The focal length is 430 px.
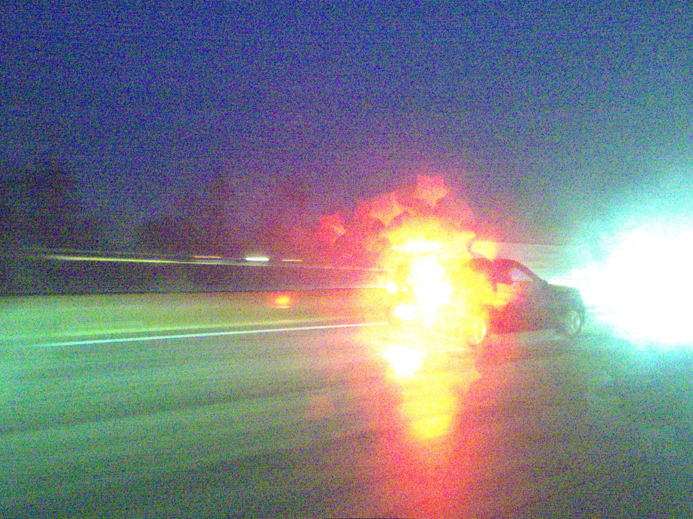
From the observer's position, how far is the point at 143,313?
981 cm

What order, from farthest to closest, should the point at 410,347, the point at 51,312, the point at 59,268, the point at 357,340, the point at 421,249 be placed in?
the point at 59,268 > the point at 421,249 > the point at 51,312 > the point at 410,347 > the point at 357,340

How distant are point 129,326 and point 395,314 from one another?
6067 millimetres

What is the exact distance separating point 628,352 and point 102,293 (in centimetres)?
1036

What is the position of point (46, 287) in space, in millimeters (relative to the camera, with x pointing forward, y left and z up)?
(9283, 6248, -574)

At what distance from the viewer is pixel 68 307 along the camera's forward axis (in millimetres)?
9184

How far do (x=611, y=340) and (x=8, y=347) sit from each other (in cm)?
1100

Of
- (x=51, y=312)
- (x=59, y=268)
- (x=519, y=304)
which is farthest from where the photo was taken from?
(x=59, y=268)

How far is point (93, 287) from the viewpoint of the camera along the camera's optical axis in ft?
31.0

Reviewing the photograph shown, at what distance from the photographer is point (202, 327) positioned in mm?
9807

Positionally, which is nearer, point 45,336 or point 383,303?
point 383,303

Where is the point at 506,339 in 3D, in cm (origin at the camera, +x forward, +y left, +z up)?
(811, -312, -150)

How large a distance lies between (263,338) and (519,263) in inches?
1131

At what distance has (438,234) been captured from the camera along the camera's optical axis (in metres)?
30.0

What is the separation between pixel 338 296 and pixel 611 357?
4462mm

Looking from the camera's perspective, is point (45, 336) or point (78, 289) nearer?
point (45, 336)

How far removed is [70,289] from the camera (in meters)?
9.33

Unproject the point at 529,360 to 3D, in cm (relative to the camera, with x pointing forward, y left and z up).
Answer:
(647, -285, -151)

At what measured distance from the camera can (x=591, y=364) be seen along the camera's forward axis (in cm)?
617

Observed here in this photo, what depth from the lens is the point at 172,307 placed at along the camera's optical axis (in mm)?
10051

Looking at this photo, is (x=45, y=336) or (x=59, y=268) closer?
(x=45, y=336)

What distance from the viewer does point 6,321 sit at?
342 inches

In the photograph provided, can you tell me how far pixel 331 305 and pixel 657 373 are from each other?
468 centimetres
